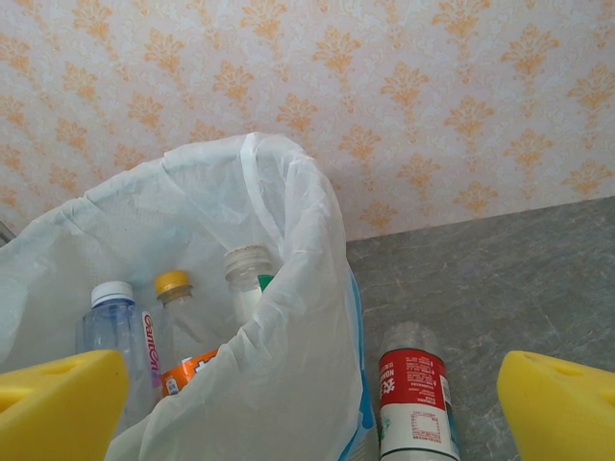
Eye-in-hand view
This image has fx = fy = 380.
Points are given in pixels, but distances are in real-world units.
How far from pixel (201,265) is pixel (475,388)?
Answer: approx. 29.2 cm
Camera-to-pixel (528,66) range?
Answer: approx. 43.6 cm
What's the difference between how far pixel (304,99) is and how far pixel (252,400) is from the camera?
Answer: approx. 37.4 cm
